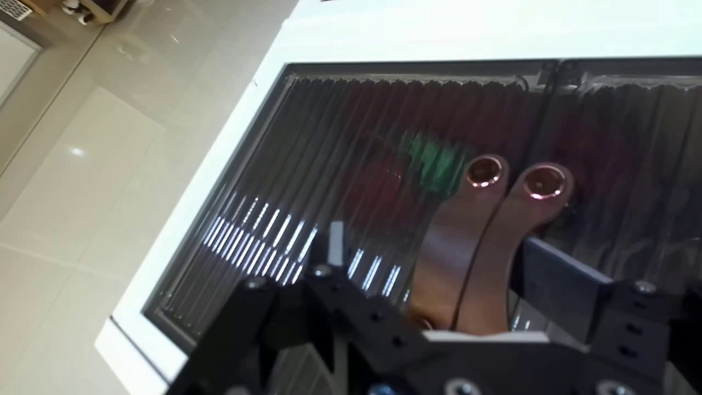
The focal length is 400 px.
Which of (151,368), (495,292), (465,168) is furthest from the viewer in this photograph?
(151,368)

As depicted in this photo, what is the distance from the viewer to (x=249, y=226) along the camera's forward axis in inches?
10.11

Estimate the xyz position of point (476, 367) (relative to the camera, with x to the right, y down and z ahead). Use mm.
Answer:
(27, 37, 87)

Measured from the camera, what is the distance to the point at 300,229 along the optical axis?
23.4 cm

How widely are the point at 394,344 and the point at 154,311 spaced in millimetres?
228

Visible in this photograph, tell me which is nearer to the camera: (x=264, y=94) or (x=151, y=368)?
(x=151, y=368)

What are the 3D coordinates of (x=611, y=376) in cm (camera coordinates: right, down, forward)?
(4.9, 3.3, 7.5)

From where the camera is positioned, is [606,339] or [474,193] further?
[474,193]

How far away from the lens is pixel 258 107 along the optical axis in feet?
1.005

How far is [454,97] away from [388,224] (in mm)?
76

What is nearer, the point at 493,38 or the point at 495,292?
the point at 495,292

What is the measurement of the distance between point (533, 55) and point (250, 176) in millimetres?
187

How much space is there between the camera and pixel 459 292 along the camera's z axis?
0.510 ft

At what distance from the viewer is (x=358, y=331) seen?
0.296ft

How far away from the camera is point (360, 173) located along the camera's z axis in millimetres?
226

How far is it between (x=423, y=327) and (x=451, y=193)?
66 mm

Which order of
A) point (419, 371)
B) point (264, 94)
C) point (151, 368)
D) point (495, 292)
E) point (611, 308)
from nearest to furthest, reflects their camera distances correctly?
point (419, 371) < point (611, 308) < point (495, 292) < point (151, 368) < point (264, 94)

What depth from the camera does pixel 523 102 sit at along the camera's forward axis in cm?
19.1

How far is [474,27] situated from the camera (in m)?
0.210

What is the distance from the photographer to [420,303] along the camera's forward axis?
0.163 m

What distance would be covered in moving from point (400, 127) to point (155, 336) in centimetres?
19.5

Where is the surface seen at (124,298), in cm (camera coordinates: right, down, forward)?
(-15.8, 7.0, 28.1)

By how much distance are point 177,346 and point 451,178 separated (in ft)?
0.604
